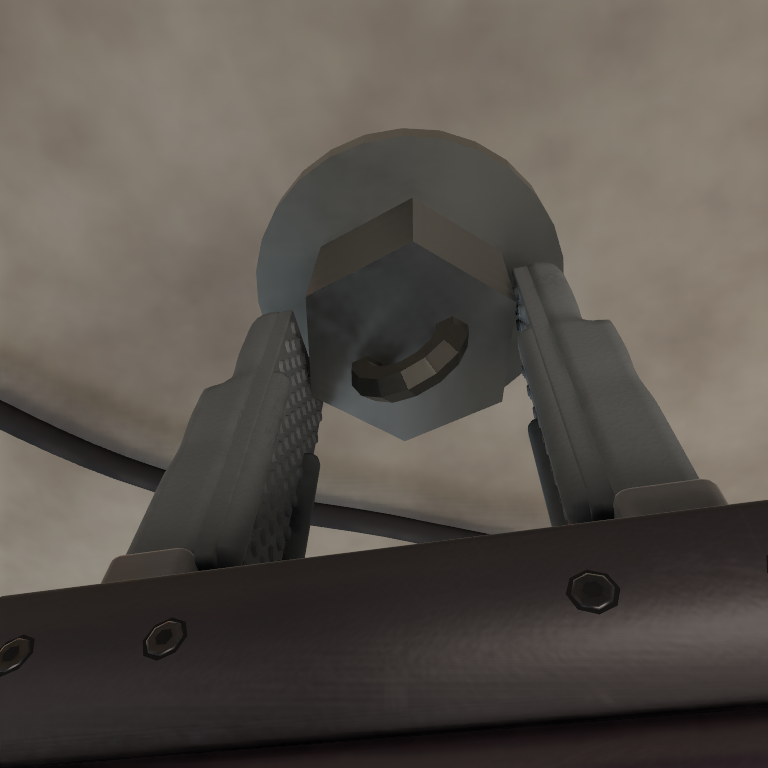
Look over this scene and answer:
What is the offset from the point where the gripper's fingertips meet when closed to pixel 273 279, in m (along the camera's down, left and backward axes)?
(-0.016, 0.035, -0.010)

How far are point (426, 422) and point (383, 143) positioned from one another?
0.215 feet

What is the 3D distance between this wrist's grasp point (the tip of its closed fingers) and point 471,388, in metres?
0.019

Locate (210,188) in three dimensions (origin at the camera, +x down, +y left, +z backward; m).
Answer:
(-0.127, 0.113, -0.408)

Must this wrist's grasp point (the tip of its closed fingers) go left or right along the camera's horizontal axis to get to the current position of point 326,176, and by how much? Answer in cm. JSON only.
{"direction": "left", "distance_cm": 2.0}

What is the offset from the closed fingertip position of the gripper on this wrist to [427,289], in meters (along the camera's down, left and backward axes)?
(-0.009, -0.003, 0.020)

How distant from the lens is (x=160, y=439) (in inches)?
20.68

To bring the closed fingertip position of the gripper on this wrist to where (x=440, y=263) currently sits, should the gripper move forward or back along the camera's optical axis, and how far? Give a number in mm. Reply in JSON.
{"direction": "back", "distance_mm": 24}

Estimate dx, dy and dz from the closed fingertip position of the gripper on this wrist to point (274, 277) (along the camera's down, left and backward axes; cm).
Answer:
(-1.7, 3.5, -1.0)

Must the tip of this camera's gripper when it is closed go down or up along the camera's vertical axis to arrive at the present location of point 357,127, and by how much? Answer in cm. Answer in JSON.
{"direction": "up", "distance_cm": 14.6}

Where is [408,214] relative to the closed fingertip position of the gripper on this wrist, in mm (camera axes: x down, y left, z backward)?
(-27, 1, 11)

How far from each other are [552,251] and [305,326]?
2.64 inches

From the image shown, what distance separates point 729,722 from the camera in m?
0.048

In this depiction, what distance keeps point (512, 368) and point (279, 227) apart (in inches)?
2.90

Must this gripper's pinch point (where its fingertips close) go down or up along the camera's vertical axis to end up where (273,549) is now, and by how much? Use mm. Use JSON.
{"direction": "down", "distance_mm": 40}

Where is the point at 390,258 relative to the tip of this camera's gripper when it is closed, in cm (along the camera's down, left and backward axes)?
(-1.5, 0.5, 2.4)

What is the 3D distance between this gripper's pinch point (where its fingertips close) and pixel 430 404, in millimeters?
17

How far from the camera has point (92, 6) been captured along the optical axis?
0.353 m

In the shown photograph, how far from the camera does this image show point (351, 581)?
6.6 cm

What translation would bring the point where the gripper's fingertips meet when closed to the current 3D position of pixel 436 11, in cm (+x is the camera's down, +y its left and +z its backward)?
(-19.6, -2.3, -19.7)
